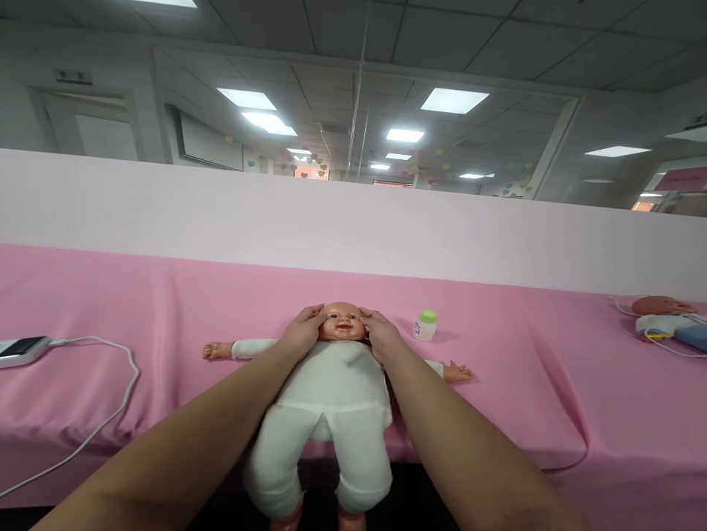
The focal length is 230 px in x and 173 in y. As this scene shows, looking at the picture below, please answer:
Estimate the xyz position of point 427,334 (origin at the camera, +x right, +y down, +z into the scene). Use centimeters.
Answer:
(17.8, 22.0, 56.2)

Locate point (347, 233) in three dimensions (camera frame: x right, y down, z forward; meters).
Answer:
(-0.031, -0.232, 1.259)

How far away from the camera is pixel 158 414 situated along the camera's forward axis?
337 mm

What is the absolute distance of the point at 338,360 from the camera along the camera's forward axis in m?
0.39

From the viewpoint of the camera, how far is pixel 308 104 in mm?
2639

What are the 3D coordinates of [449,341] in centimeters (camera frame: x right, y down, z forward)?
(23.5, 24.6, 57.6)

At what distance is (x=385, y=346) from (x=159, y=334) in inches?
18.98

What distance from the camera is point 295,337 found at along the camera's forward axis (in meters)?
0.40

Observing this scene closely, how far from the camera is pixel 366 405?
0.32 m

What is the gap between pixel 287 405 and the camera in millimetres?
315

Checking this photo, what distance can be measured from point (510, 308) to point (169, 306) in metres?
1.05

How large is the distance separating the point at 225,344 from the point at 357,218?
38.72 inches

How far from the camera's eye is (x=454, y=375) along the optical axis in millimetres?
434

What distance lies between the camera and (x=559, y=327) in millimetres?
726

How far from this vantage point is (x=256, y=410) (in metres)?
0.30

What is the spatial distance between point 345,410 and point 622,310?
1.31 meters

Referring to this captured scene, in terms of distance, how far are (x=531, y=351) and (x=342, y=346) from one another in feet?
1.56
